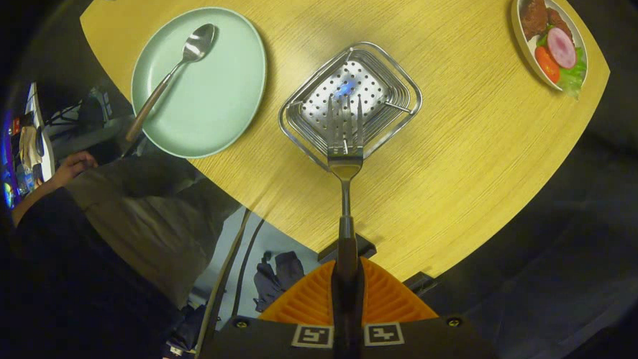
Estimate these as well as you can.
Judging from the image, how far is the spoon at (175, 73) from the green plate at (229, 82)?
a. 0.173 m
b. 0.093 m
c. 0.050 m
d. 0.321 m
b.
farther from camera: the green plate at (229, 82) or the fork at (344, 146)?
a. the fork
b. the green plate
b.
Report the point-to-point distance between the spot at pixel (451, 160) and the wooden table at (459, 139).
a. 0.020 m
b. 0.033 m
b.
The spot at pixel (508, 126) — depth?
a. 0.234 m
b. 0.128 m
a.
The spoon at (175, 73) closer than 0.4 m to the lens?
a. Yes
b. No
a.
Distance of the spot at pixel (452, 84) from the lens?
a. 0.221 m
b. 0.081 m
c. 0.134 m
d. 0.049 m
a.
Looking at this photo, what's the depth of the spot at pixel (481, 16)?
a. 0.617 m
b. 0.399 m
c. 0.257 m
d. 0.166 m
d.
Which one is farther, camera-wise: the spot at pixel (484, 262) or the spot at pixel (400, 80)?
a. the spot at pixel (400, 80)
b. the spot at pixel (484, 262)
b.
